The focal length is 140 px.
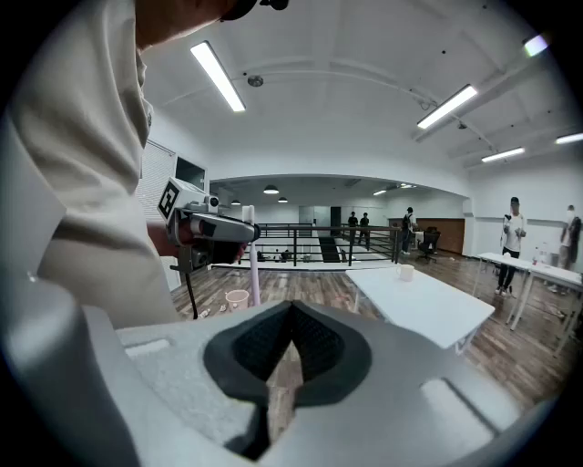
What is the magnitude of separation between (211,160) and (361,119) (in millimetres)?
3680

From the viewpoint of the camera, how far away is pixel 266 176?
9.504 ft

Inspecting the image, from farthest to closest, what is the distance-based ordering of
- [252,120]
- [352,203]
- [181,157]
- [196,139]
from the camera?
[352,203]
[252,120]
[196,139]
[181,157]

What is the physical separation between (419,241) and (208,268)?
6.16 metres

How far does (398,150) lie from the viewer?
8.586 ft

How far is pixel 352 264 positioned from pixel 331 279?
94.0cm

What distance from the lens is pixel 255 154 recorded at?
9.037 feet

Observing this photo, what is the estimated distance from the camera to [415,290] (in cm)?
60.2

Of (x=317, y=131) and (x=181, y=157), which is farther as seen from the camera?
(x=317, y=131)

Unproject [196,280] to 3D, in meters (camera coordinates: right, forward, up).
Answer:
(-1.866, 2.248, -0.931)

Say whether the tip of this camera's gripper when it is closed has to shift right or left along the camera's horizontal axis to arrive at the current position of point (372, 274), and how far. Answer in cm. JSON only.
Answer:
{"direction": "right", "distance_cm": 58.5}

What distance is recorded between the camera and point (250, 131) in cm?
266.3

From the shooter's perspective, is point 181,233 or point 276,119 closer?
point 181,233

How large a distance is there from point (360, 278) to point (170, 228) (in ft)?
3.26

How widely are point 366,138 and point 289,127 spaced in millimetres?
1796

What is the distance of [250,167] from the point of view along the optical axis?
2.80 meters

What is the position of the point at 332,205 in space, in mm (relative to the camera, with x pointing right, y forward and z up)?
(1919, 6467, 1279)

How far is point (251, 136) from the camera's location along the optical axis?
105.68 inches

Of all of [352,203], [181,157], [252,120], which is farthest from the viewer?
[352,203]

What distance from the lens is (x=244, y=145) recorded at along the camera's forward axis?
2725 millimetres

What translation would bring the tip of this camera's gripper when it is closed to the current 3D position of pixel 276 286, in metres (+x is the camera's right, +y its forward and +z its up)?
(-0.278, 2.116, -0.873)

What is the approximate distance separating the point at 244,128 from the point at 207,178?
57.15 inches

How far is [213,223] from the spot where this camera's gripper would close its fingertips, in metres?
0.14

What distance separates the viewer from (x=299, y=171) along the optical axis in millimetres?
2791

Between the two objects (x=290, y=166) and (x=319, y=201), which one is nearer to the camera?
(x=290, y=166)

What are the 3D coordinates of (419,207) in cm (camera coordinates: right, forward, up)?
(592.8, 508.3, 115.5)

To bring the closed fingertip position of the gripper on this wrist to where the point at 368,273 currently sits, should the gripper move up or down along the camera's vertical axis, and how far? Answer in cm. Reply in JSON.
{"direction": "down", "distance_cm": 25.3}
